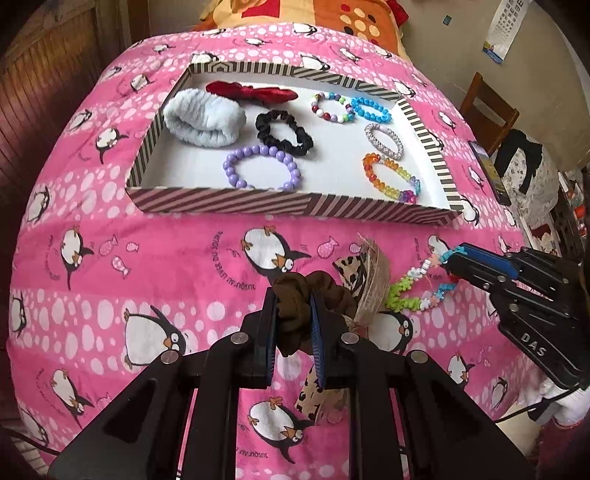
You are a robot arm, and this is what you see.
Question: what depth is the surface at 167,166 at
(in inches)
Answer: 7.4 inches or so.

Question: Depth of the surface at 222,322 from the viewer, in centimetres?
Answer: It's 15.2 centimetres away.

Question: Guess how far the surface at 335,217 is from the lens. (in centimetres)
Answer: Its depth is about 20.4 centimetres.

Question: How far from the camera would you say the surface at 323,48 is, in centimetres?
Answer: The surface at 323,48 sits about 33.6 centimetres away.

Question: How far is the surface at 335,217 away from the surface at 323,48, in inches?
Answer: Estimated: 15.3 inches.

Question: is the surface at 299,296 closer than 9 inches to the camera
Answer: yes

